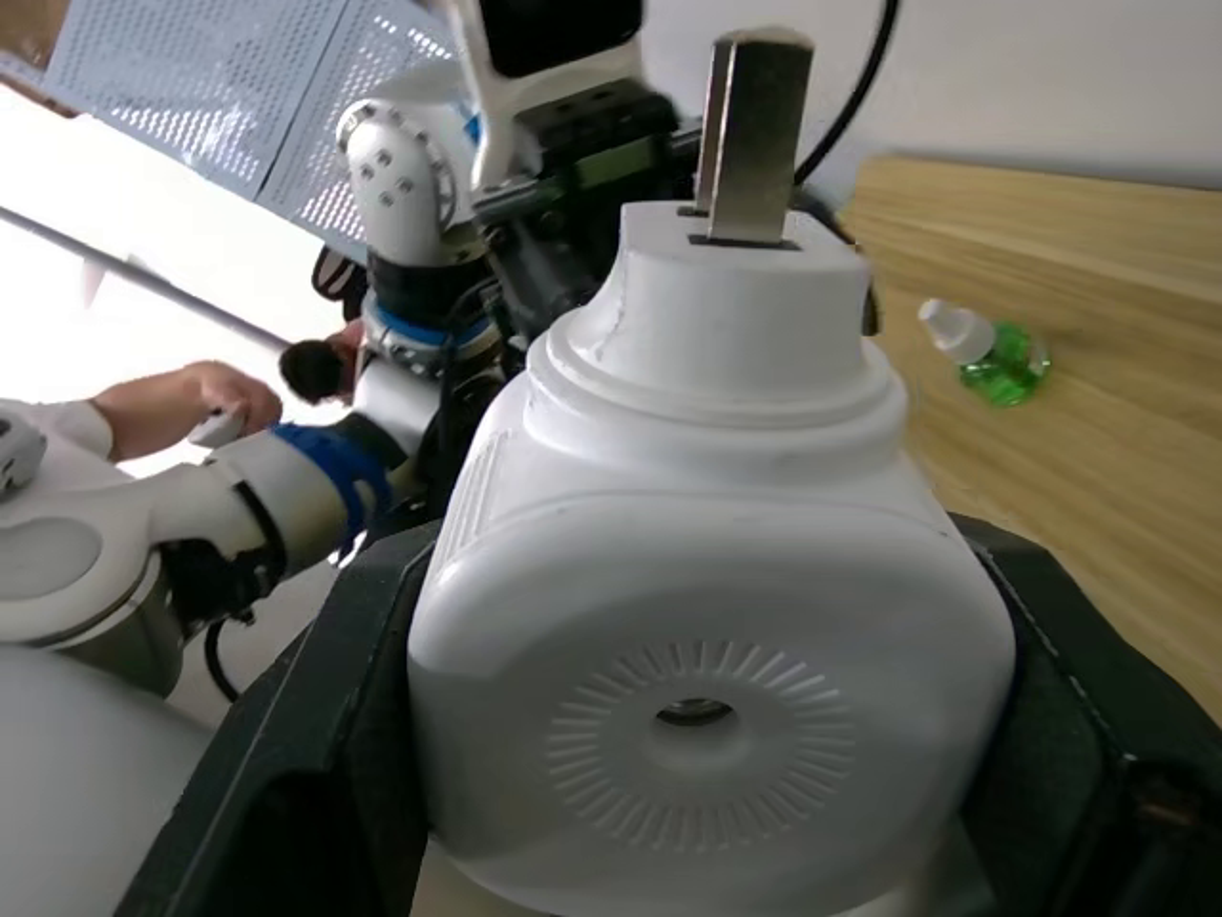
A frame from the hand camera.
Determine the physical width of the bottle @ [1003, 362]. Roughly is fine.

Approx. 37 mm

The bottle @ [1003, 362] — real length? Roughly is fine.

Approx. 86 mm

